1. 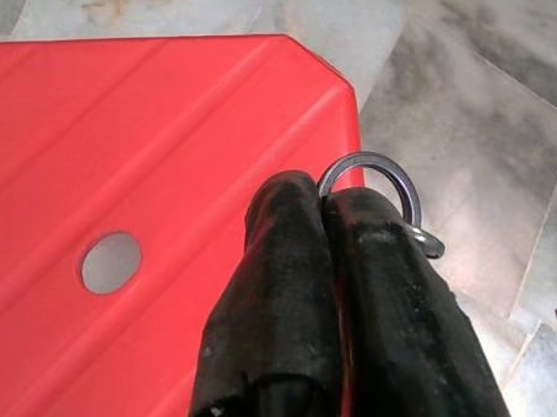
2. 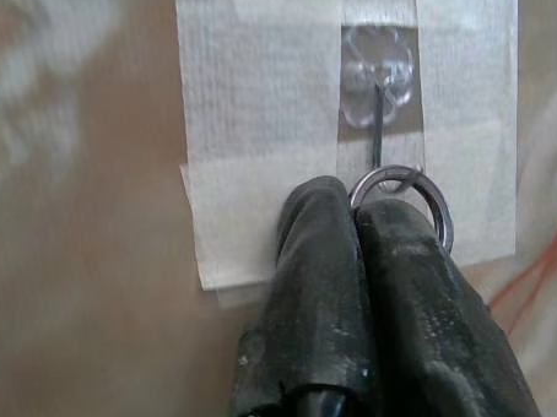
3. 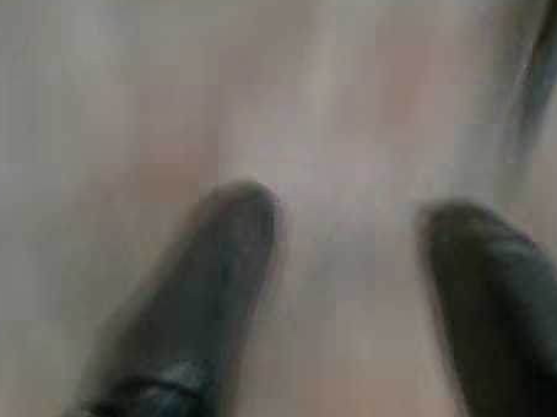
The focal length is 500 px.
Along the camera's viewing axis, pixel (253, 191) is 12 centimeters out.
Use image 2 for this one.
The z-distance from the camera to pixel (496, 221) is 14 centimeters.
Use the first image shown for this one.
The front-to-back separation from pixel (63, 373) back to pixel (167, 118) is 4 centimeters.
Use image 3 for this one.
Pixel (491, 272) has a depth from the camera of 7 centimeters.
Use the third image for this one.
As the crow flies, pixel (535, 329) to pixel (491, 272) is 1 centimeter.
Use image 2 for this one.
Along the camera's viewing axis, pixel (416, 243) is 9 centimeters out.
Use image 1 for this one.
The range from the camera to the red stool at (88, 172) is 26 centimeters.
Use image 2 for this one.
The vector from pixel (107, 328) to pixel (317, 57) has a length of 7 centimeters.
